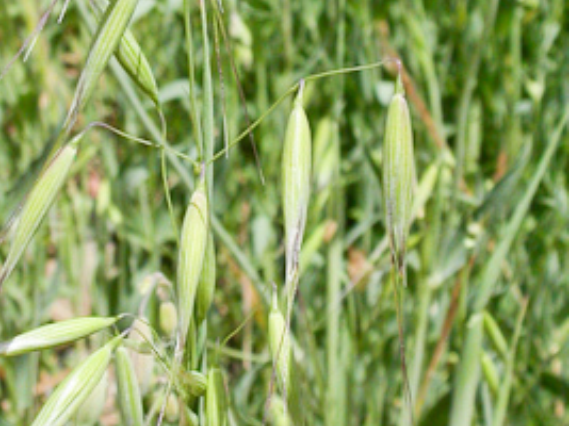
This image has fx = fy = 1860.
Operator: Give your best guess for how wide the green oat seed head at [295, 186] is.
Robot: 0.3 centimeters.
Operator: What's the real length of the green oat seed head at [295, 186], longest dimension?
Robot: 2.6 centimeters.
